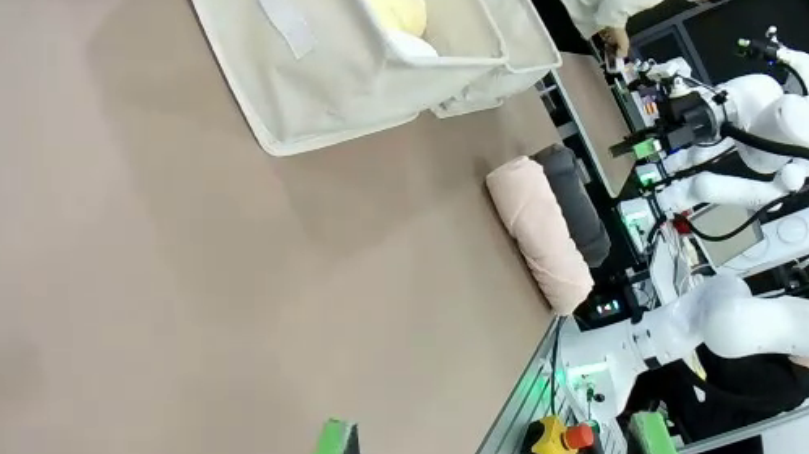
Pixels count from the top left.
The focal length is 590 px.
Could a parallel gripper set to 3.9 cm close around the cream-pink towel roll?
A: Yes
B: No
B

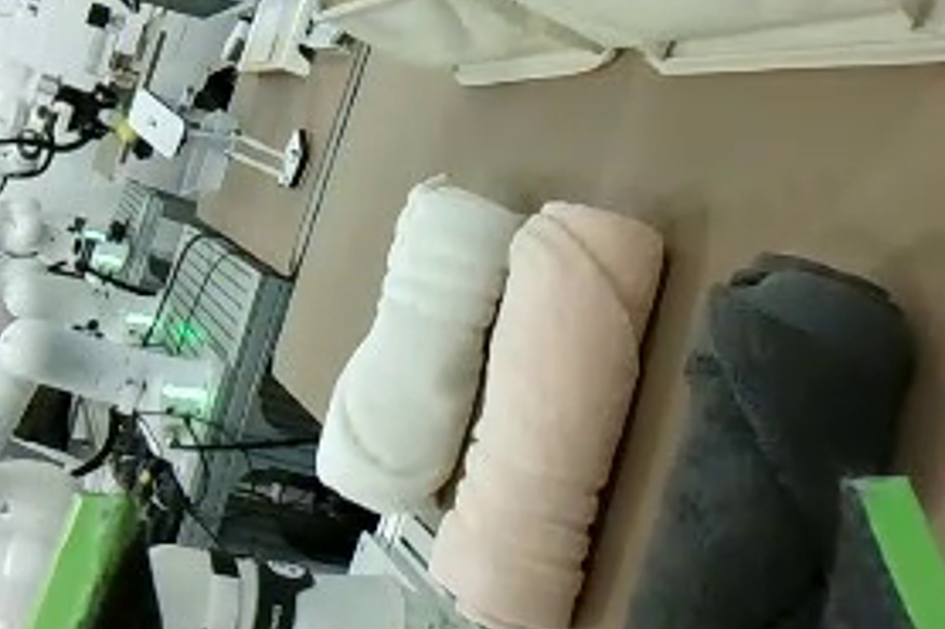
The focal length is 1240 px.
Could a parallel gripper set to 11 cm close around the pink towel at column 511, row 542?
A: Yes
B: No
A

